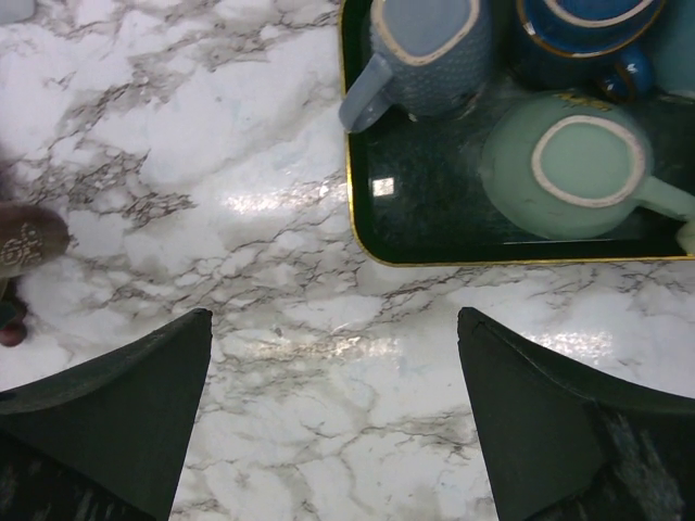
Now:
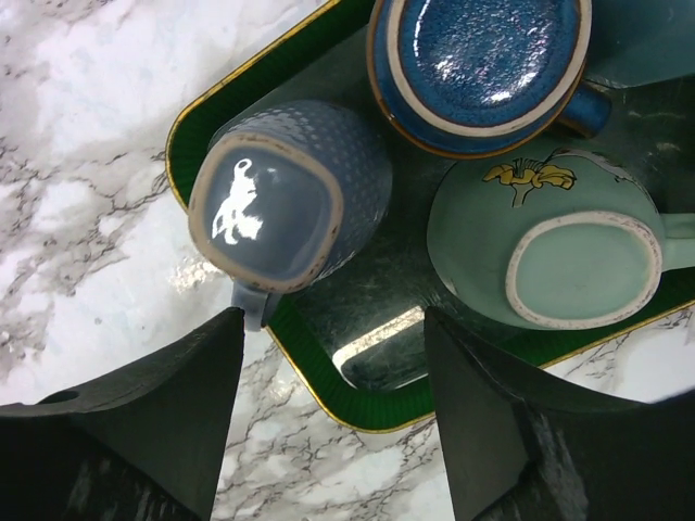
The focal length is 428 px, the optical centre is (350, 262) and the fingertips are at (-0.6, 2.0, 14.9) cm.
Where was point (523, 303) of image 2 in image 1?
[543, 171]
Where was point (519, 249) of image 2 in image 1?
[554, 127]
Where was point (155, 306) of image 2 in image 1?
[266, 107]
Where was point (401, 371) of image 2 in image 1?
[416, 235]
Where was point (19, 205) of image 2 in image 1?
out of view
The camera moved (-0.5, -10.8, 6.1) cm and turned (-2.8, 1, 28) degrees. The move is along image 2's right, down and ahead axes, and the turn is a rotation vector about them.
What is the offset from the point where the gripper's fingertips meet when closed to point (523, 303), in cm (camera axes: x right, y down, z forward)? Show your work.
Match in image 1: (543, 171)
Lens distortion: small
Corrected for the turn = (543, 171) rotated by (2.8, -1, -28) degrees = (467, 71)
Parallax in y = 71 - 303 = -232 px
Pixels from centre = 71 - 262 = -191 px
Depth = (focal length * move down - pixels from centre * move ahead) / parallax = (428 * (-10.8) - (-191) * 6.1) / (-232) = (-4622.4 - (-1165.1)) / (-232) = -3457.3 / (-232) = 14.9 cm
Right of the camera = (x - centre x) * depth / focal length = (523 - 350) * 14.9 / 428 = 6.0 cm
Down from the camera = (y - centre y) * depth / focal length = (303 - 262) * 14.9 / 428 = 1.4 cm
From the fingertips = (right, down, depth) - fingertips = (6.0, 1.4, 14.9) - (-0.6, 2.0, 14.9) = (6.6, -0.6, 0.0) cm
Between the fingers? no
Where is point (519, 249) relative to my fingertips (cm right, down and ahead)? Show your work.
Match in image 1: (554, 127)
Lens distortion: small
Corrected for the turn = (554, 127) rotated by (2.8, -1, -28) degrees = (456, 25)
Parallax in y = 25 - 249 = -224 px
Pixels from centre = 25 - 262 = -237 px
Depth = (focal length * move down - pixels from centre * move ahead) / parallax = (428 * (-10.8) - (-237) * 6.1) / (-224) = (-4622.4 - (-1445.7)) / (-224) = -3176.7 / (-224) = 14.2 cm
Right of the camera = (x - centre x) * depth / focal length = (519 - 350) * 14.2 / 428 = 5.6 cm
Down from the camera = (y - centre y) * depth / focal length = (249 - 262) * 14.2 / 428 = -0.4 cm
From the fingertips = (right, down, depth) - fingertips = (5.6, -0.4, 14.2) - (-0.6, 2.0, 14.9) = (6.2, -2.4, -0.7) cm
Between the fingers? no
